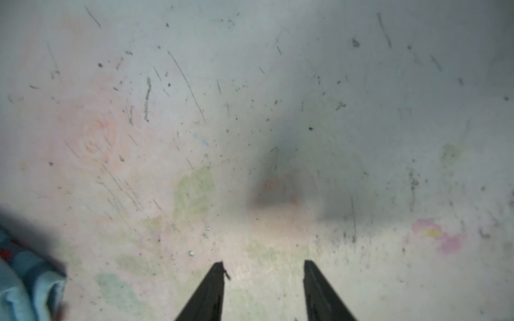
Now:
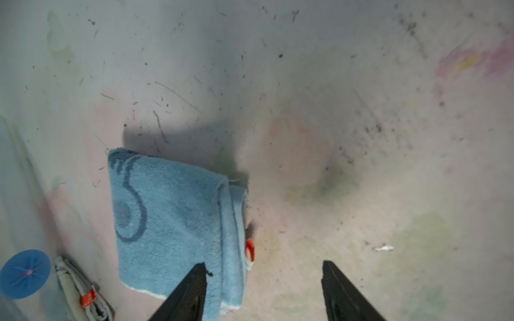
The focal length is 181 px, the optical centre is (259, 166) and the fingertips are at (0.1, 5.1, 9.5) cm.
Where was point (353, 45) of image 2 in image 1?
[370, 164]
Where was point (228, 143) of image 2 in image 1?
[217, 167]
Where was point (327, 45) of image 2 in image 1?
[352, 150]
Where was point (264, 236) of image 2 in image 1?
[206, 270]
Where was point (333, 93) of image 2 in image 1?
[335, 190]
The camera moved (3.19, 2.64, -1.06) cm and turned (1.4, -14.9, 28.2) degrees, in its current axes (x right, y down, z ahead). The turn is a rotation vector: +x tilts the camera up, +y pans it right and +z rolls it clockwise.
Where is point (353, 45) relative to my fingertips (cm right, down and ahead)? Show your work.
Match in image 1: (370, 164)
Lens distortion: small
Corrected for the turn = (370, 164) rotated by (-1.4, 14.9, -28.2) degrees = (429, 92)
Disparity in x = 429 - 353 = 76 px
Pixels from centre = 429 - 259 = 170 px
Depth = (focal length * move right - pixels from centre * move ahead) / disparity = (181 * 3.19 - 170 * (-1.06)) / 76 = (577.39 - (-180.2)) / 76 = 757.59 / 76 = 10.0 cm
Right of the camera: about 5.2 cm
Down from the camera: about -6.3 cm
From the fingertips = (right, down, depth) - fingertips = (5.2, -6.3, 10.0) - (0.1, 5.1, 9.5) = (5.1, -11.4, 0.5) cm
Between the fingers? no
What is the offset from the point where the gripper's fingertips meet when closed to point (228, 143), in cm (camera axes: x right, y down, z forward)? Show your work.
Match in image 1: (217, 167)
Lens distortion: small
Corrected for the turn = (217, 167) rotated by (-1.4, 14.9, -28.2) degrees = (269, 179)
Disparity in x = 269 - 228 = 41 px
Pixels from centre = 269 - 259 = 10 px
Depth = (focal length * move right - pixels from centre * move ahead) / disparity = (181 * 3.19 - 10 * (-1.06)) / 41 = (577.39 - (-10.6)) / 41 = 587.99 / 41 = 14.3 cm
Right of the camera = (x - centre x) * depth / focal length = (228 - 259) * 14.3 / 181 = -2.4 cm
Down from the camera = (y - centre y) * depth / focal length = (143 - 166) * 14.3 / 181 = -1.8 cm
From the fingertips = (right, down, depth) - fingertips = (-2.4, -1.8, 14.3) - (0.1, 5.1, 9.5) = (-2.5, -6.9, 4.8) cm
Between the fingers? no
